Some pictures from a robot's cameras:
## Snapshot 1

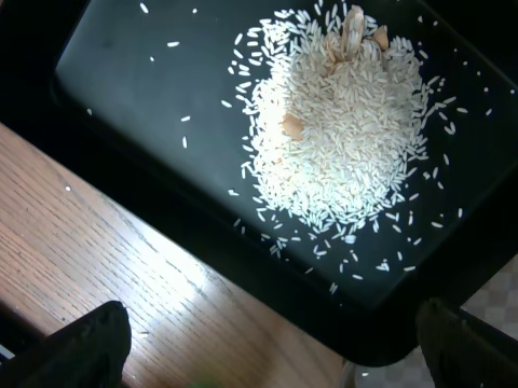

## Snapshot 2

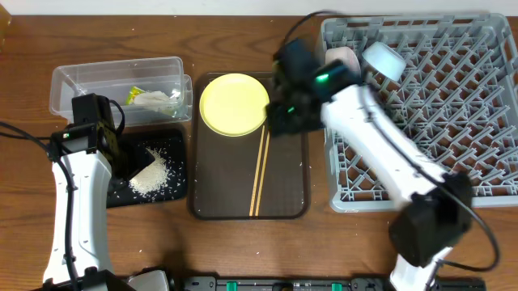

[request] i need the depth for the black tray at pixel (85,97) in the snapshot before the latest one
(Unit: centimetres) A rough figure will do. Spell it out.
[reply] Twenty-one centimetres
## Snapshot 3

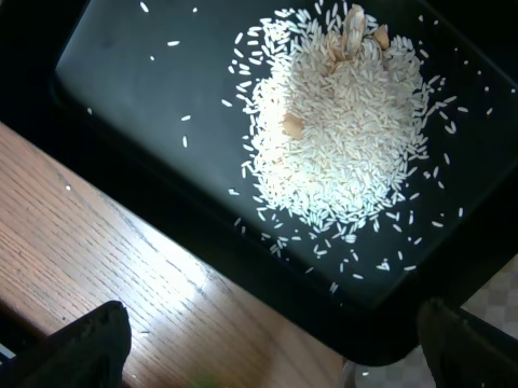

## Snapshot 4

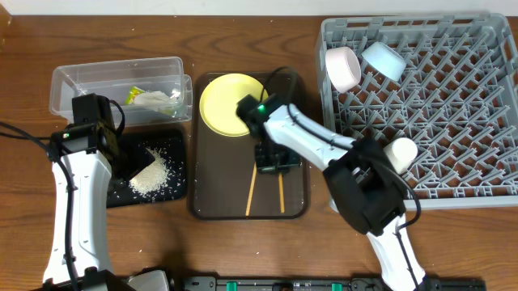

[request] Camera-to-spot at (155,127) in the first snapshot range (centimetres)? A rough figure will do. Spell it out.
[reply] Twenty-one centimetres
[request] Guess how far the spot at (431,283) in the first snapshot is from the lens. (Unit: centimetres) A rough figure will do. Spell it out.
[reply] Twenty-one centimetres
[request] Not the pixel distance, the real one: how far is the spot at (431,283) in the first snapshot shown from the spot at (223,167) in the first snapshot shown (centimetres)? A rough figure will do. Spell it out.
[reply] Fifteen centimetres
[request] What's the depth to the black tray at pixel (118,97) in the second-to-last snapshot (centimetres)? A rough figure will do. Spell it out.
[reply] Twenty-one centimetres
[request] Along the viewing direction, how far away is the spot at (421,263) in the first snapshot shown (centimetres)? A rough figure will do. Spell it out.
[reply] Twenty-two centimetres
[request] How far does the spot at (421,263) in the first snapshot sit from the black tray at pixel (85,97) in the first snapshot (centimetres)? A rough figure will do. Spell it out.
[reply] Twenty-three centimetres
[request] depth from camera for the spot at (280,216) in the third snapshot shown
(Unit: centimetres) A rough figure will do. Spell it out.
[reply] Twenty-two centimetres
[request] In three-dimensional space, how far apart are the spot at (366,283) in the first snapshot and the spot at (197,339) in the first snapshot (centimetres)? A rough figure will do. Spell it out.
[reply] Thirteen centimetres
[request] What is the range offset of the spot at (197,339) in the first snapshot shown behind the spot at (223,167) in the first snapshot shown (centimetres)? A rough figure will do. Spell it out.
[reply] Four centimetres
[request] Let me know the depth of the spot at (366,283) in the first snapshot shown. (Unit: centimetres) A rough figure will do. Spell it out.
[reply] Twenty-three centimetres
